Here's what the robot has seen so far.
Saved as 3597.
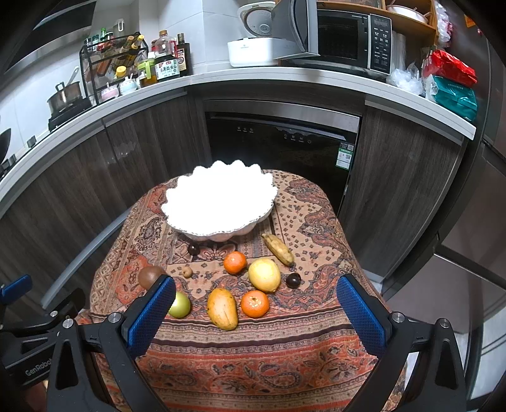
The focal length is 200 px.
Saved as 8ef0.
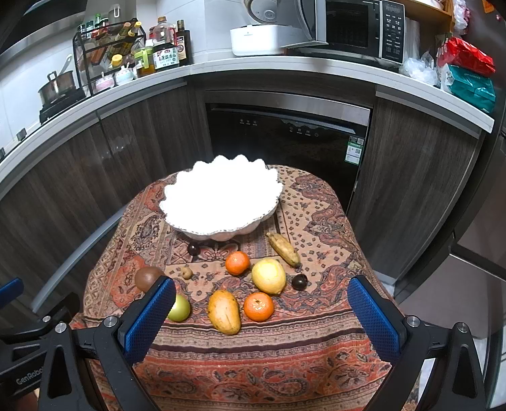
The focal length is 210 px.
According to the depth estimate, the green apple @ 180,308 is 29.1 cm from the camera.
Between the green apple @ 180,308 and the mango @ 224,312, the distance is 7.4 cm.
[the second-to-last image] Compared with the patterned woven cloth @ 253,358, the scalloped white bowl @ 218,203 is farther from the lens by 27.6 cm.
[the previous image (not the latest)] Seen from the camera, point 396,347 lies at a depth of 4.6 cm.
